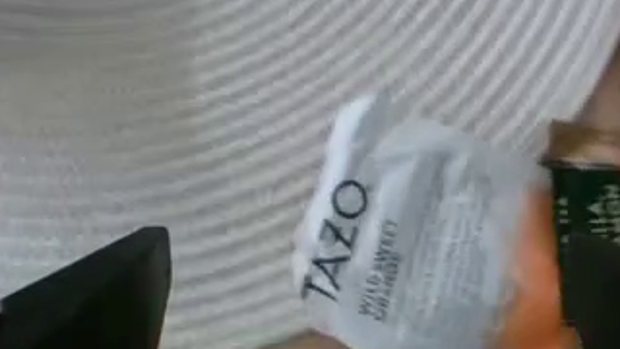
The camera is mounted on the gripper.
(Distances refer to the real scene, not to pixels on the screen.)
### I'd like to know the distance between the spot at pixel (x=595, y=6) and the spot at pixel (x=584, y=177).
52 millimetres

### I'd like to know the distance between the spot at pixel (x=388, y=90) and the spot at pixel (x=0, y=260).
116 millimetres

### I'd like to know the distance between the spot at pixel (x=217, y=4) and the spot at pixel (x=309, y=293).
86 millimetres

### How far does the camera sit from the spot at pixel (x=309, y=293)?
172 millimetres

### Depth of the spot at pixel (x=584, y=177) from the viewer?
178 millimetres

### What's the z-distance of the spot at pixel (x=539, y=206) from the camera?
176 millimetres

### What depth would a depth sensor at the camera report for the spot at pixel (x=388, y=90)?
180 millimetres

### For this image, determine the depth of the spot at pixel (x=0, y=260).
171 millimetres

